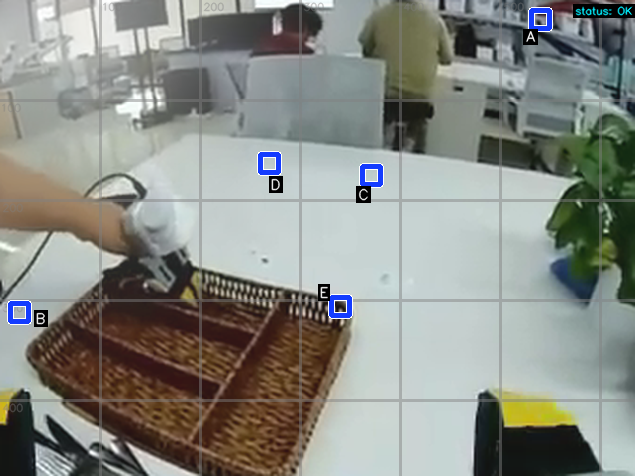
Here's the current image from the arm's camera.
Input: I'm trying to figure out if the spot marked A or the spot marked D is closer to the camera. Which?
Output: the spot marked D
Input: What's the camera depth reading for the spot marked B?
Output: 506 mm
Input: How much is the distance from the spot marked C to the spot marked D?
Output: 272 mm
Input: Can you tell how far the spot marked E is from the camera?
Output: 509 mm
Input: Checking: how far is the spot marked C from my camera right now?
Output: 981 mm
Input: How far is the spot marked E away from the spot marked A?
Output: 5372 mm
